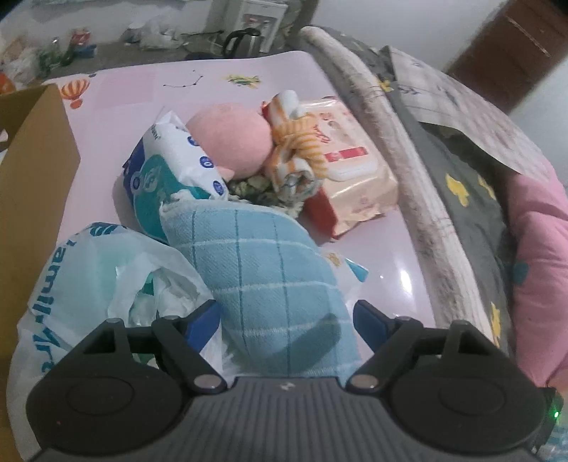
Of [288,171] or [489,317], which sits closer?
[288,171]

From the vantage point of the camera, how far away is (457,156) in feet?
1.46

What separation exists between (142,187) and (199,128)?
0.08 meters

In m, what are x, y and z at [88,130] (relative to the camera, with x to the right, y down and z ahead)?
(-0.262, -0.143, 0.251)

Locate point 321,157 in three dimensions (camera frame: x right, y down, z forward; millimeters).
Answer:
(31, -76, 235)

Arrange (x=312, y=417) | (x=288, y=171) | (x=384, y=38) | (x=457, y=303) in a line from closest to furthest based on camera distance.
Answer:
(x=312, y=417) < (x=288, y=171) < (x=457, y=303) < (x=384, y=38)

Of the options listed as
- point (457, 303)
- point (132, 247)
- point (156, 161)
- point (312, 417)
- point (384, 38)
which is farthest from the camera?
point (384, 38)

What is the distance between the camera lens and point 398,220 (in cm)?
32.7

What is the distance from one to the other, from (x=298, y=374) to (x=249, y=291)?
58 millimetres

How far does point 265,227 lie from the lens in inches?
6.42

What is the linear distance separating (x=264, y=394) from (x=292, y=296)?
96mm

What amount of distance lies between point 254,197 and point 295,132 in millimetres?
76

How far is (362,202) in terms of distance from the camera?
0.880 feet

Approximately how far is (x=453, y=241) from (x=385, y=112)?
0.22 m

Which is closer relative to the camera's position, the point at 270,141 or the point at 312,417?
the point at 312,417

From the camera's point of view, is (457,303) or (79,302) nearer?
(79,302)

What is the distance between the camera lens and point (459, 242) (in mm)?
316

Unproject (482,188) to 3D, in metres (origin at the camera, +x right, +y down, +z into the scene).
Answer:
(0.417, -0.110, 0.445)

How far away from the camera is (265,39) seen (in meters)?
1.25

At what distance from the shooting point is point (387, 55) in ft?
1.70

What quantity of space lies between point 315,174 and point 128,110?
27.6 centimetres

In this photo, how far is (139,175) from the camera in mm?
199

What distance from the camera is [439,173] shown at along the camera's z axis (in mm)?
359
